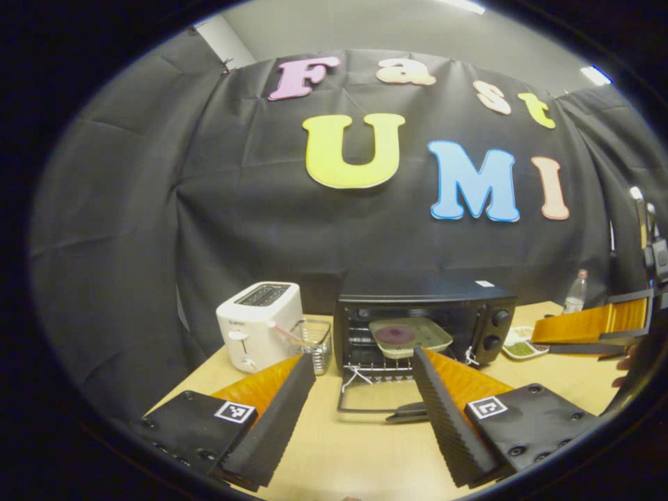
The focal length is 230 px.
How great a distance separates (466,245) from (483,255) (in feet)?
0.250

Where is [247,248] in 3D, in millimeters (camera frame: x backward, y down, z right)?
(-725, -11, -299)

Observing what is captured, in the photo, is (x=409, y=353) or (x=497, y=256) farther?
(x=497, y=256)

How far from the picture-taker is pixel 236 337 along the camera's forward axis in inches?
14.39

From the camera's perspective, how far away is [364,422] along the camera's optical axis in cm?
26.2

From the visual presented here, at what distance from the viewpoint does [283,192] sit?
68.7cm

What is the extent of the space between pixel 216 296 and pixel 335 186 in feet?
2.051

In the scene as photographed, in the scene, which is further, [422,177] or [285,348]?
[422,177]

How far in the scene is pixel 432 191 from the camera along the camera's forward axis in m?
0.637

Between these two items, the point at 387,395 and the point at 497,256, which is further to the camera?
the point at 497,256

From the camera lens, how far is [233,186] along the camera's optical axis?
70.1 cm

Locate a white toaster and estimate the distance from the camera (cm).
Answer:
[257, 323], 36.9 cm

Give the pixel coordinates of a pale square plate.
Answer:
(409, 335)

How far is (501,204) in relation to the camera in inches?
23.68

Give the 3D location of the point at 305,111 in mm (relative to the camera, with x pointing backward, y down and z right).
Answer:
(-673, -585, -121)

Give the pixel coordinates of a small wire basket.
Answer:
[314,335]

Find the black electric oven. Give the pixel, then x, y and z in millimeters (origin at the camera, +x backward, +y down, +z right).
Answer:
(426, 306), at (-344, 109, 156)

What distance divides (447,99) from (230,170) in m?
0.888

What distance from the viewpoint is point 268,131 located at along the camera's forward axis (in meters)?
0.686

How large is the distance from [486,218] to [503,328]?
457 millimetres

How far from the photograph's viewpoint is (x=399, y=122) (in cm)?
63.3
